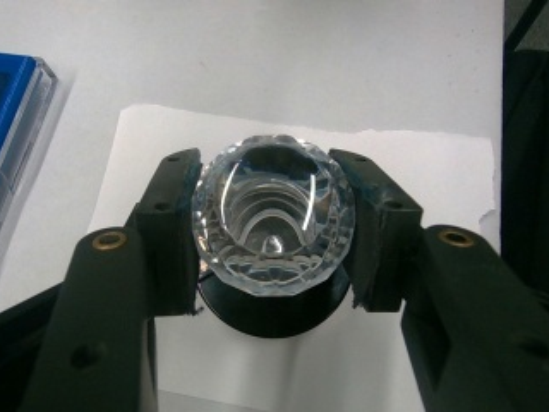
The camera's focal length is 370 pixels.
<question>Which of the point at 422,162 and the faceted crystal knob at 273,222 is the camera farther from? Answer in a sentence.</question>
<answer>Of the point at 422,162 and the faceted crystal knob at 273,222, the one sitting further away is the point at 422,162.</answer>
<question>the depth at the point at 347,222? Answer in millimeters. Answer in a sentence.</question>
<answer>Measured from the camera, the point at 347,222 is 96 millimeters away.</answer>
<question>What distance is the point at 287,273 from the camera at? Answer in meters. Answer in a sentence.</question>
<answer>In camera coordinates, the point at 287,273 has a depth of 0.091 meters.</answer>
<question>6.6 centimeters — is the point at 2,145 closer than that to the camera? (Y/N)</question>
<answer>N</answer>
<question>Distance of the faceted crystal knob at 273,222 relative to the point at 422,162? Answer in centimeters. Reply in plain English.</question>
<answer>Straight-line distance, the point at 422,162 to the faceted crystal knob at 273,222: 7.6 centimeters.</answer>
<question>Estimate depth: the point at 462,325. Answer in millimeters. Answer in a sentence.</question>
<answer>The range from the camera to the point at 462,325 is 62 millimeters.</answer>
